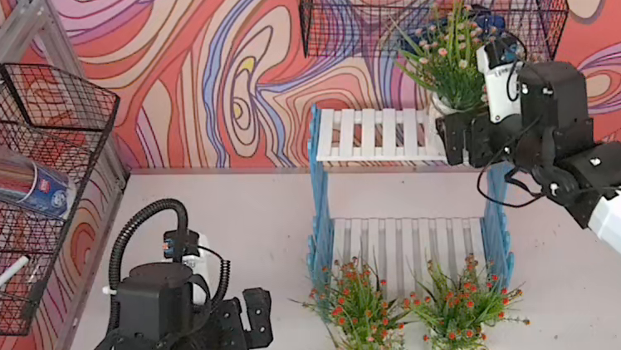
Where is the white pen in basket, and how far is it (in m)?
(22, 262), 0.763 m
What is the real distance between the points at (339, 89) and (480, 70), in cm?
44.8
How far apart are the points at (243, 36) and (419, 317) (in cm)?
57.0
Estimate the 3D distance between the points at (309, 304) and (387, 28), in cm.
48.9
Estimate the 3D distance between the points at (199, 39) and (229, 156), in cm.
26.4
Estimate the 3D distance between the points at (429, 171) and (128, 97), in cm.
59.5
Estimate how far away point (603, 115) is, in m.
1.153
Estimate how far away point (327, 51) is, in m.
1.067
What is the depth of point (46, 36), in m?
0.997
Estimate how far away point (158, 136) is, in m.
1.201
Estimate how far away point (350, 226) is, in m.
1.114
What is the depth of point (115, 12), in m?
0.997
